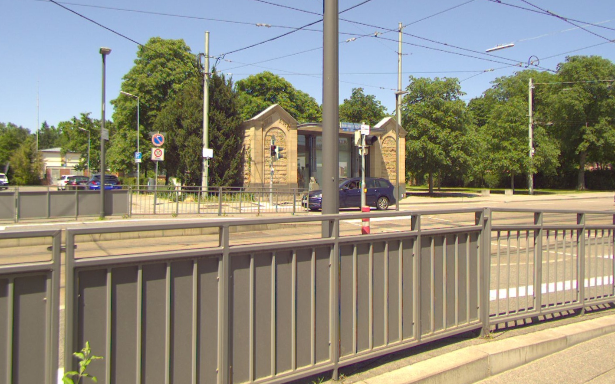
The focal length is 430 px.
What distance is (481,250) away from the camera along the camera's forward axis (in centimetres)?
877

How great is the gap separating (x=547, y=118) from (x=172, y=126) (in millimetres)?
40420

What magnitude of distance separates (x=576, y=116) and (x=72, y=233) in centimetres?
5057

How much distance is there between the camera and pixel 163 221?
1027cm

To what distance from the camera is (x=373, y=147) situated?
2892cm

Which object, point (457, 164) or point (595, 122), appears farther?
point (595, 122)

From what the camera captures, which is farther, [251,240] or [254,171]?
[254,171]

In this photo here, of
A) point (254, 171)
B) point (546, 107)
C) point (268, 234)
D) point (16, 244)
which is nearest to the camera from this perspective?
point (16, 244)

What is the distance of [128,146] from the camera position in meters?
35.4

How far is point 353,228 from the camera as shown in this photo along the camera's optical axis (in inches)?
473

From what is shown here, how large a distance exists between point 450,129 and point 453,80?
5504mm

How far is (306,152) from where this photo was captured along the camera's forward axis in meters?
27.1

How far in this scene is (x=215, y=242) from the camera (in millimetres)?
9302

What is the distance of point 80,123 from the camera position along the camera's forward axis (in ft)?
186

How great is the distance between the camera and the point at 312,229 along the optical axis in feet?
38.6

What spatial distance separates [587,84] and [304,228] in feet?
156

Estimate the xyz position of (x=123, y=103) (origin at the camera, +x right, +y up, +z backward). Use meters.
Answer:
(-16.27, 7.47, -36.40)

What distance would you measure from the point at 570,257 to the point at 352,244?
3960 mm

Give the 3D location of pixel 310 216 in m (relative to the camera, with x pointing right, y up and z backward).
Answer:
(0.07, -0.77, -14.40)

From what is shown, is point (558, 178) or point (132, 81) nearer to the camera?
point (132, 81)

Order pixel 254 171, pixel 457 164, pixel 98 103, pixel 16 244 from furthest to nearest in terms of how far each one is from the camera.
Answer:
pixel 457 164
pixel 254 171
pixel 98 103
pixel 16 244

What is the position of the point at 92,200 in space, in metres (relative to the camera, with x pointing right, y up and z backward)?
(-6.12, -0.24, -11.84)

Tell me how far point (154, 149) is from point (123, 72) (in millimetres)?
21940
